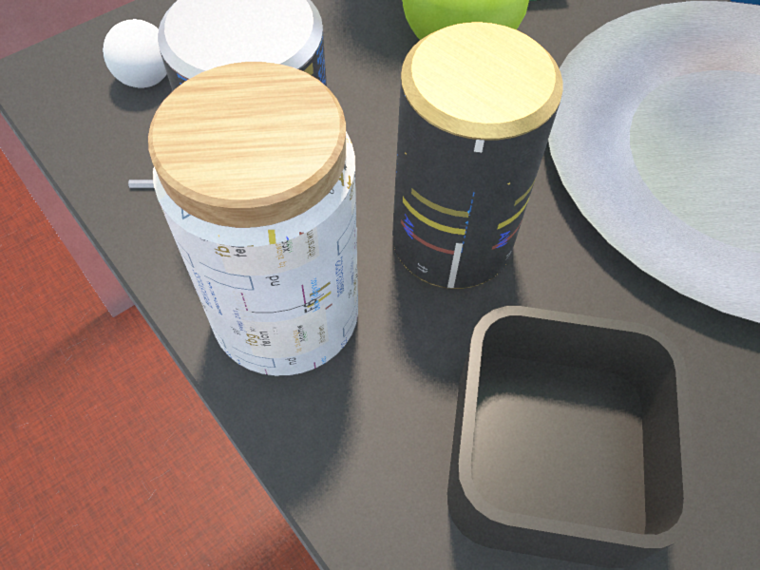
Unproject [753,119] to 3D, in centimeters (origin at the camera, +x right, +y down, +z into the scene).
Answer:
(23.1, -10.3, 43.2)

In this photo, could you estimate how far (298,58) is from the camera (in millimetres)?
303

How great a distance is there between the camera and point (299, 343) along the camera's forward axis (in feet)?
1.021

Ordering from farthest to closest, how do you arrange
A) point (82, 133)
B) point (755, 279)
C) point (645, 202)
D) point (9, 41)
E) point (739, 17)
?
point (9, 41), point (739, 17), point (82, 133), point (645, 202), point (755, 279)

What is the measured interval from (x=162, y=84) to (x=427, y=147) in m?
0.237

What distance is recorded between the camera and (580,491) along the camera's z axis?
0.314 metres

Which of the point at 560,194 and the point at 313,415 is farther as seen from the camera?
the point at 560,194

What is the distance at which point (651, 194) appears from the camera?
400 millimetres

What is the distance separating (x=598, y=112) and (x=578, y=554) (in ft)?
0.854

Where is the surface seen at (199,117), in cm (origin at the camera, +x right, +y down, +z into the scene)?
(-6.4, -5.9, 24.5)

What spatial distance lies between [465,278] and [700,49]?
9.66 inches

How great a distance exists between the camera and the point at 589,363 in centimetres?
33.9

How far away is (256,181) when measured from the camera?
231 millimetres

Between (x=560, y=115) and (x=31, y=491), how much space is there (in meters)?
1.068

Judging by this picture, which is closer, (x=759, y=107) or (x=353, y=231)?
(x=353, y=231)

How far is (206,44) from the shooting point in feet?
0.998

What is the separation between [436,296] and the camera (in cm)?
36.8

